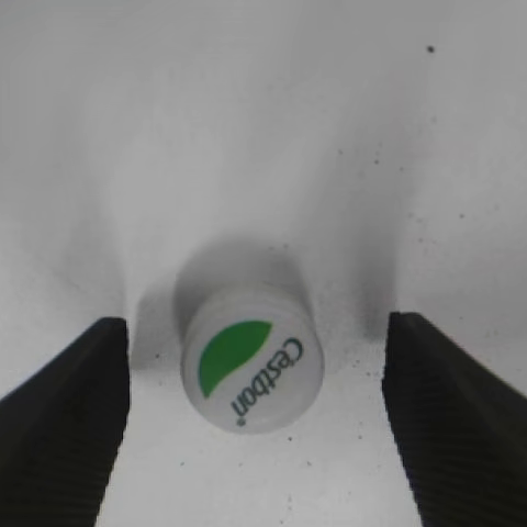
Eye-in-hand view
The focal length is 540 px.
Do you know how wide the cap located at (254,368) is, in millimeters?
30 millimeters
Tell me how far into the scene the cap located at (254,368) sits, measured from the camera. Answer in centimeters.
11.2 centimeters
